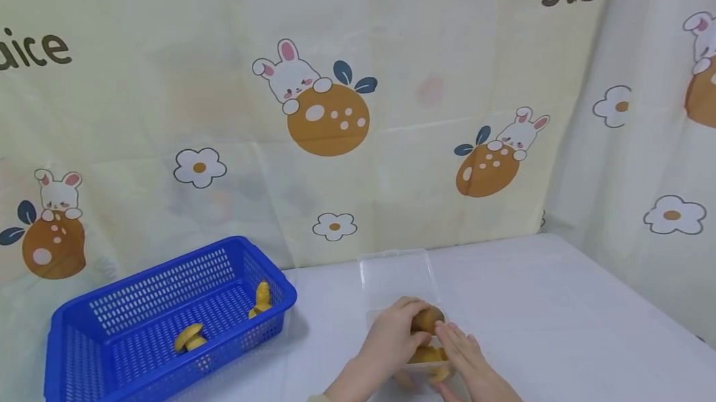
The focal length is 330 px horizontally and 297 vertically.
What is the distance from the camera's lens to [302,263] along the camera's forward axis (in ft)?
2.442

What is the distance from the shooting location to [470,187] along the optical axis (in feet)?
2.314

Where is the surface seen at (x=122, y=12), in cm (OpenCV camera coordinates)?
(-31.5, -28.2, 41.7)

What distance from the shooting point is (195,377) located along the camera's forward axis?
0.501m

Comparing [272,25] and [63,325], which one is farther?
[63,325]

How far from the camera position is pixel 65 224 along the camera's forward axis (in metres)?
0.553

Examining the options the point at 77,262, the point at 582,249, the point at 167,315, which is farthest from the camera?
the point at 582,249

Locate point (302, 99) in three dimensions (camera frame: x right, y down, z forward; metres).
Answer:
(-0.086, -0.175, 0.509)

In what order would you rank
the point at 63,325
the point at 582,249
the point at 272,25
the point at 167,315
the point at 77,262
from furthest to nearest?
the point at 582,249 → the point at 167,315 → the point at 77,262 → the point at 63,325 → the point at 272,25

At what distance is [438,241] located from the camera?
0.777 meters

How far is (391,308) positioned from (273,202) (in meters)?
0.316

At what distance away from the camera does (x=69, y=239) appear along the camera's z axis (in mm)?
549

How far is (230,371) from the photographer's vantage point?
53.6 cm

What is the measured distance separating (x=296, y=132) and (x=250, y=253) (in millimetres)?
296

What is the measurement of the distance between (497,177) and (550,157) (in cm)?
11.2

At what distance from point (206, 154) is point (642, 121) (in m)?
0.794

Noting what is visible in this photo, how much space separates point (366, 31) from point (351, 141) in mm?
184

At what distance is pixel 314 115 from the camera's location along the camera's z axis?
0.522 meters

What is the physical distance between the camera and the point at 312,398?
0.390 meters

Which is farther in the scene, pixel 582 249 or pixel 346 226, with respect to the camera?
pixel 582 249

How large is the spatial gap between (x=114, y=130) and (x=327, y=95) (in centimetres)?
34.3

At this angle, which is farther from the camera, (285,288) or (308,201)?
(308,201)

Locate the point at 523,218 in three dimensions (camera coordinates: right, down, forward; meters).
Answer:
(0.378, 0.045, 0.804)
